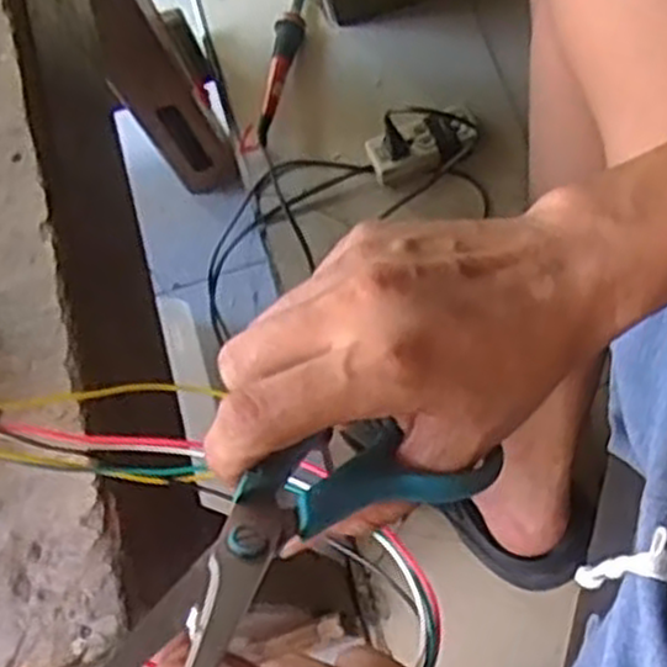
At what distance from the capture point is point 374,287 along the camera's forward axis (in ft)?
0.938

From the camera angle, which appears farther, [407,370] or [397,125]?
[397,125]

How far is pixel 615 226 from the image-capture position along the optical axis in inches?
12.29

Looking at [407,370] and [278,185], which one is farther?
[278,185]

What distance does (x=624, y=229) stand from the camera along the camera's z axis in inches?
12.28

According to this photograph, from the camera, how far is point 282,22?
98.6 centimetres

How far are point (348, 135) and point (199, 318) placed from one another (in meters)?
0.283

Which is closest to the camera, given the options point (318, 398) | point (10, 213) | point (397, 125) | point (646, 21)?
point (318, 398)

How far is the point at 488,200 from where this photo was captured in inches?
35.40

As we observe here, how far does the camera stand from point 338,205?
92.8cm

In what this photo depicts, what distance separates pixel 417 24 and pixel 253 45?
0.571 ft

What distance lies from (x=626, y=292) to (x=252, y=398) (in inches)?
5.25

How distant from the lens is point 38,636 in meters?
0.341

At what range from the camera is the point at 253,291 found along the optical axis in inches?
43.12

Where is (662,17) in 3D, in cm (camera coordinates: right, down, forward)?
(17.8, -17.0, 48.6)

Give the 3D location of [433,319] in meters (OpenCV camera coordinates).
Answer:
(0.031, -0.004, 0.284)

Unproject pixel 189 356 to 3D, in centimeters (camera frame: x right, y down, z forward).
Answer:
(-15.4, 2.7, 103.3)

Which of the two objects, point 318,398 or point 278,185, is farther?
point 278,185

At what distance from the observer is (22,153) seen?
16.11 inches

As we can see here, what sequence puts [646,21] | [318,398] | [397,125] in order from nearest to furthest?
1. [318,398]
2. [646,21]
3. [397,125]

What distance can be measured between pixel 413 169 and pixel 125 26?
0.293 metres

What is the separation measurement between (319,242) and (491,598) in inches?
14.87

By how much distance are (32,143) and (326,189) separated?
21.55 inches
